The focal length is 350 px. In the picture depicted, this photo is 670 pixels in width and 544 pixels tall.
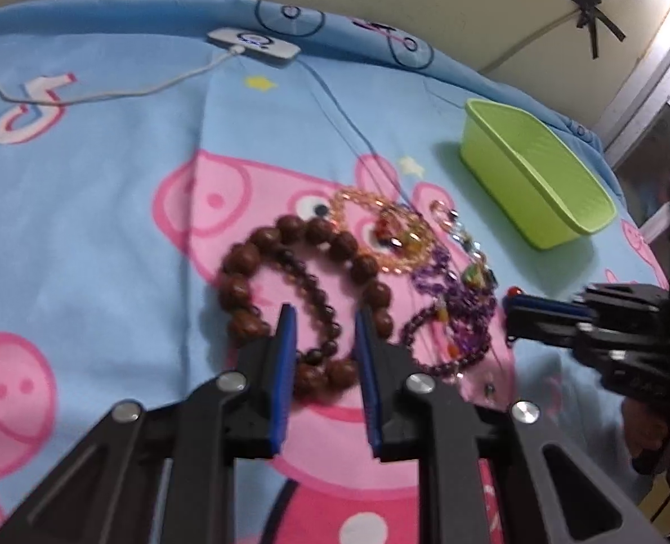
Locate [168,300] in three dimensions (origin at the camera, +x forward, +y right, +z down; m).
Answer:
(0.151, -0.078, 0.015)

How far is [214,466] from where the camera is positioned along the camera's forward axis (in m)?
0.055

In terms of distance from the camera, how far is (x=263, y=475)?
12.6 centimetres

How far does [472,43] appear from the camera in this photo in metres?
0.393

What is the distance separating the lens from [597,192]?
12.33 inches

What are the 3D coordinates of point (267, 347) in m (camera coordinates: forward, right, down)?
(0.096, -0.019, 0.022)

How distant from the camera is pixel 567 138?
0.494 meters

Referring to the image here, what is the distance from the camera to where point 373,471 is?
0.141 metres

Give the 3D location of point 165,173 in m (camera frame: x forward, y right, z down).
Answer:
(0.185, -0.102, -0.058)

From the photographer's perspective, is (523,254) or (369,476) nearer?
(369,476)

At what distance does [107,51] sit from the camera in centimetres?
23.0

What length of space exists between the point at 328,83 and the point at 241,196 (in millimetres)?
186

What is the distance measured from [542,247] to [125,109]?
36.2cm

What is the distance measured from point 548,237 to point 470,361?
146 millimetres

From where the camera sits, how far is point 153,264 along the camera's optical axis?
0.157 m

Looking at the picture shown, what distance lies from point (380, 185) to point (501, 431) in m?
0.205

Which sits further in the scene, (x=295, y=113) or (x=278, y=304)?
(x=295, y=113)

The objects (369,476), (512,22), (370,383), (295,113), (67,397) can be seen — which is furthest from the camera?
(512,22)

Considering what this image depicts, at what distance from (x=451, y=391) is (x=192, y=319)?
0.119 meters

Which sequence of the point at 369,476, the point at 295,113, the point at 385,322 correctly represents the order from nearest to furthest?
1. the point at 369,476
2. the point at 385,322
3. the point at 295,113

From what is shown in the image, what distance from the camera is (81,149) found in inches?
6.76

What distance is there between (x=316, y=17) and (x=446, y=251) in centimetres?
29.6

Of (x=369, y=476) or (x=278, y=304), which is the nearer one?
(x=369, y=476)
